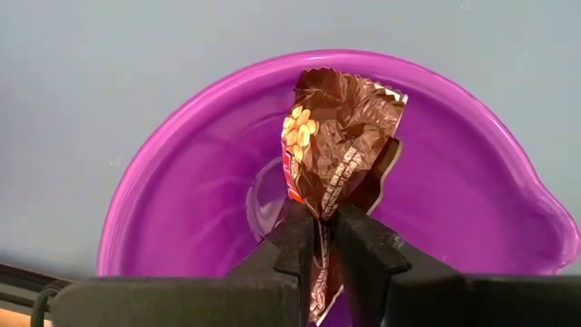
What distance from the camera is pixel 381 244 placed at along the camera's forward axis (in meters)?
0.069

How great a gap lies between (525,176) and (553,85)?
0.659 ft

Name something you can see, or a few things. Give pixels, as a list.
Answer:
- dark brown candy (341,136)

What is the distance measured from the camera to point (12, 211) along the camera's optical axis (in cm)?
21.8

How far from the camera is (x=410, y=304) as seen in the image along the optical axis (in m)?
0.048

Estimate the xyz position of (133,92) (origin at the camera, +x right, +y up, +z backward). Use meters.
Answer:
(-0.115, 0.052, -0.214)

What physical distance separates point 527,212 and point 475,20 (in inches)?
7.25

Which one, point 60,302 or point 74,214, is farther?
point 74,214

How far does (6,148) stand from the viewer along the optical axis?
0.697ft

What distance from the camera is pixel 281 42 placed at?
0.218 metres

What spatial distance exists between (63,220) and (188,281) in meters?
0.247

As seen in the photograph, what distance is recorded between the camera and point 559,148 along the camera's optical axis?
24.5 cm

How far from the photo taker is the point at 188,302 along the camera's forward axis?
1.36 inches

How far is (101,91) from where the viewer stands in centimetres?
21.2

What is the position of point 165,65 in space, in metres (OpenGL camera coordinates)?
(-0.091, 0.071, -0.214)

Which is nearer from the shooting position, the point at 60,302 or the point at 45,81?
the point at 60,302

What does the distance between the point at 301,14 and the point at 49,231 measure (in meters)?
0.250
